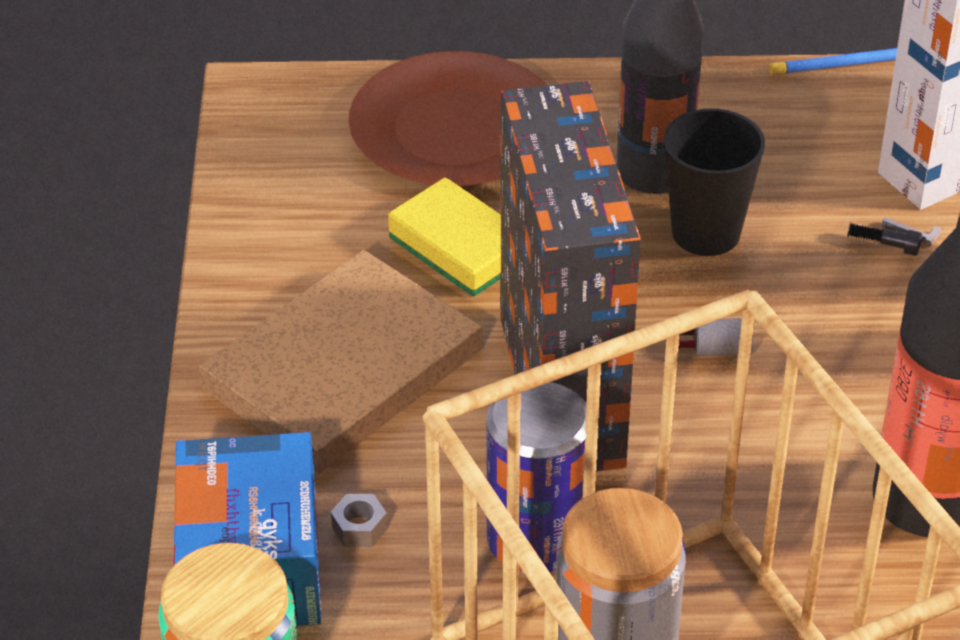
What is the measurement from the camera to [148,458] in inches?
109.54

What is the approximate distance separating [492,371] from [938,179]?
386mm

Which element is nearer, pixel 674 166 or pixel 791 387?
pixel 791 387

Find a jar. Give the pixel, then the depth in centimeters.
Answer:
[622, 566], 130.3 centimeters

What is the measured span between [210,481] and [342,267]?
26.3 centimetres

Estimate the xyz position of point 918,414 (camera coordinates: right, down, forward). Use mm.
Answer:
(278, 60, 1437)

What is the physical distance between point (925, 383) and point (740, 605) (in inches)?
7.44

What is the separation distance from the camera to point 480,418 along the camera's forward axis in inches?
62.45

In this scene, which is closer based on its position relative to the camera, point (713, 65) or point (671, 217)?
point (671, 217)

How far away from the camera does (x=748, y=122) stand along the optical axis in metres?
1.67

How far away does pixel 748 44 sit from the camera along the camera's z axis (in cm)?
337.0

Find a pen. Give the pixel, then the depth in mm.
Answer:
[832,61], 1860 mm

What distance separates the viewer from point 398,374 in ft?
5.20

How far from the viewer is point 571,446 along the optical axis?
1406 mm

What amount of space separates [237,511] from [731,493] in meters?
0.32

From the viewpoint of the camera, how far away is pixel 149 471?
108.94 inches

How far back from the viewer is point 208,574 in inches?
53.47

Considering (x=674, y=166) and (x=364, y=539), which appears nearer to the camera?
(x=364, y=539)

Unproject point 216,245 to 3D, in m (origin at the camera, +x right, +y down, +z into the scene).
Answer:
(-0.200, -0.056, 1.715)
